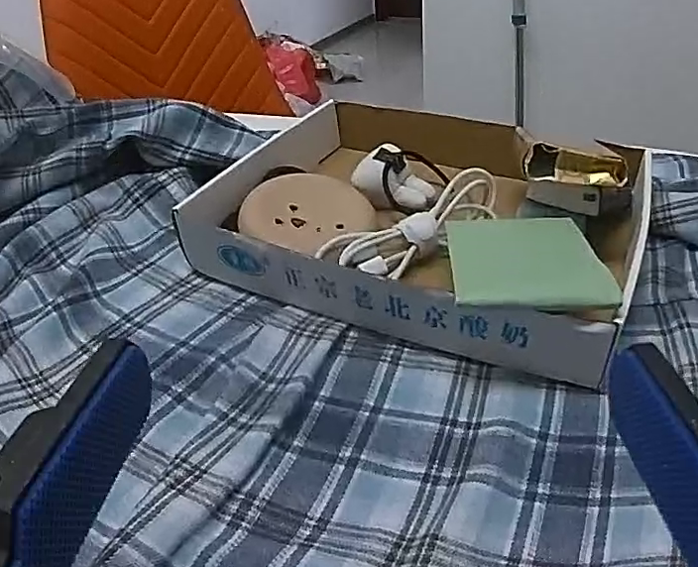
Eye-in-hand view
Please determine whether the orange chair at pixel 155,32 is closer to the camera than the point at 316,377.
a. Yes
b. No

b

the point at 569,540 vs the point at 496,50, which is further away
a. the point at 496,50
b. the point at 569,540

a

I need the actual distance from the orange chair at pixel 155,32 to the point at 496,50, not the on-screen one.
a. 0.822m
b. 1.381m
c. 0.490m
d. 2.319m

a

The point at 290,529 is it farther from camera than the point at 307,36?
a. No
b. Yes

a

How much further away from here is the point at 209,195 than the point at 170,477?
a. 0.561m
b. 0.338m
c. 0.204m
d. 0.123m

d

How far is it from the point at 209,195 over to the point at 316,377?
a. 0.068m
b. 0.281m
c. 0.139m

c

